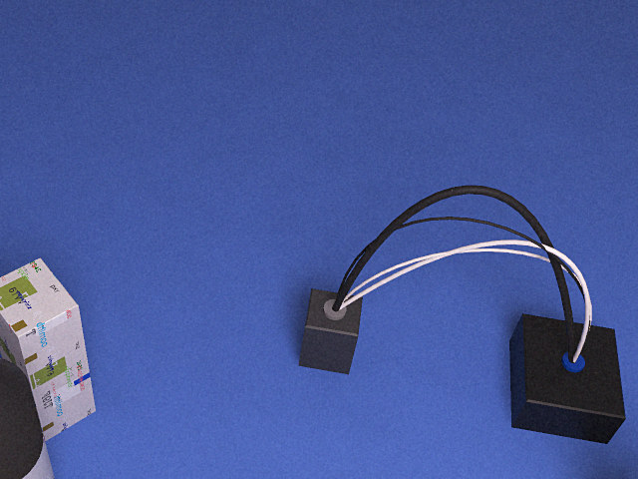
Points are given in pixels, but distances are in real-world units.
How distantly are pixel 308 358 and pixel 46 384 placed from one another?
0.305 meters

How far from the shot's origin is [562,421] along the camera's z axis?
992 mm

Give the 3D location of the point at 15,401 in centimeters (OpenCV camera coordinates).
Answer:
(-24.6, 13.1, 69.4)

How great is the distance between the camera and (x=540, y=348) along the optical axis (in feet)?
3.345

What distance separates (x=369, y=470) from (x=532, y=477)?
184mm

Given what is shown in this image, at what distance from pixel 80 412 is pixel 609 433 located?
59.5 centimetres

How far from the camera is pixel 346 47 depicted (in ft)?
4.821

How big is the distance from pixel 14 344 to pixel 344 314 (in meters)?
0.362

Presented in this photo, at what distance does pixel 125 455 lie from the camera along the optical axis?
939 millimetres

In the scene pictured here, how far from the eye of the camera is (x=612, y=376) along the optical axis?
100.5 cm

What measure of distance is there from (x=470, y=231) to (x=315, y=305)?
32.0 cm

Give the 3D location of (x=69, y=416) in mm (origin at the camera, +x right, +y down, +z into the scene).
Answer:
(-273, 193, 939)

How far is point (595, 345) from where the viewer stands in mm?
1031

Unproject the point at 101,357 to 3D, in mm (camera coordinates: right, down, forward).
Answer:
(-257, 139, 1016)

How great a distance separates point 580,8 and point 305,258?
82.4 centimetres

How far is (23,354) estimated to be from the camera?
0.813m

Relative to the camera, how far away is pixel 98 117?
1290mm

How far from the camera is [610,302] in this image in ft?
3.803
